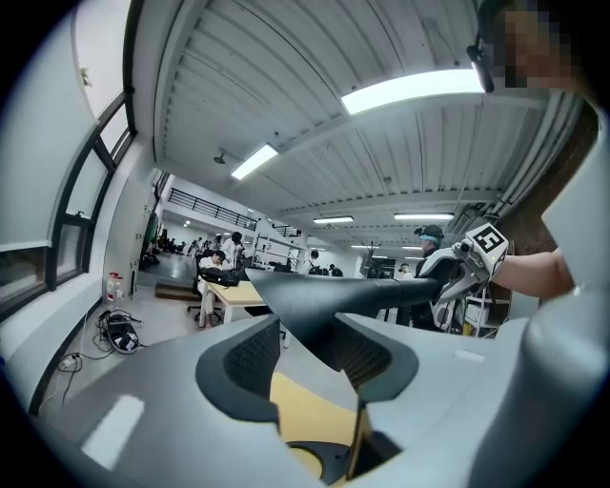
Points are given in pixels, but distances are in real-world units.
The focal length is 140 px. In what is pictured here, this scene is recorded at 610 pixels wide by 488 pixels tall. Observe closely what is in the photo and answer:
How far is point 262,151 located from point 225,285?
183.1 cm

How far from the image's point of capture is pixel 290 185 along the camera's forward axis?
322.5cm

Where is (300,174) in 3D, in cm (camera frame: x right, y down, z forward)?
(-8.3, -137.6, 276.6)

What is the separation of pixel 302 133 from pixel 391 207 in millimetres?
2557

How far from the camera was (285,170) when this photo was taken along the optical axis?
2.676 m

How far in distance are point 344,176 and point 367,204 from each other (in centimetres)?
91.3

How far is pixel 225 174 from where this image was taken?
9.917 feet

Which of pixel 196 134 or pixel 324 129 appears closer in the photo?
pixel 324 129

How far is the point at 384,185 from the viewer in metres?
2.476

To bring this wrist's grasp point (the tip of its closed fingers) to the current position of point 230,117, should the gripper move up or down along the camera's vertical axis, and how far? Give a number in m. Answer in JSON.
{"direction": "up", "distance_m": 1.807}

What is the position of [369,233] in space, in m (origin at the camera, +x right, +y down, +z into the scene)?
(2.091, -0.308, 4.433)

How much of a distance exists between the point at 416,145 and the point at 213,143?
3.175 meters

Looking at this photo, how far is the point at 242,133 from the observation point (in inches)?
71.42

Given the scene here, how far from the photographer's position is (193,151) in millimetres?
2165

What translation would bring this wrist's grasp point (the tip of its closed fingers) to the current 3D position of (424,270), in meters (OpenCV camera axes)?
(0.247, 0.006, 0.142)

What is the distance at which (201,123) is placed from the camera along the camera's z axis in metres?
1.543

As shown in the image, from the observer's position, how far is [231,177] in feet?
10.241

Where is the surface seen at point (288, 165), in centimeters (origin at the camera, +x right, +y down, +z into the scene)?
(-30.9, -145.1, 250.5)

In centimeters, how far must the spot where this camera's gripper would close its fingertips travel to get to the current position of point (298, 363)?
204.3

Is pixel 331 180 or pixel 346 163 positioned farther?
pixel 331 180

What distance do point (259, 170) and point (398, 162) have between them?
2467 mm

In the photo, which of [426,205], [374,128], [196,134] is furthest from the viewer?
[426,205]

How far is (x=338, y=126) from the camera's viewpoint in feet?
4.457

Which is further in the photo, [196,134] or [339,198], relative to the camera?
[339,198]

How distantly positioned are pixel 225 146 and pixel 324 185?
209.6cm

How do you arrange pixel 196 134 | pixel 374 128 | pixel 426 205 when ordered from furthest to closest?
pixel 426 205
pixel 196 134
pixel 374 128

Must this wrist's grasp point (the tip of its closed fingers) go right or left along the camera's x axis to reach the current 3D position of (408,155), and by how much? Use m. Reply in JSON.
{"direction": "right", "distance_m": 1.496}
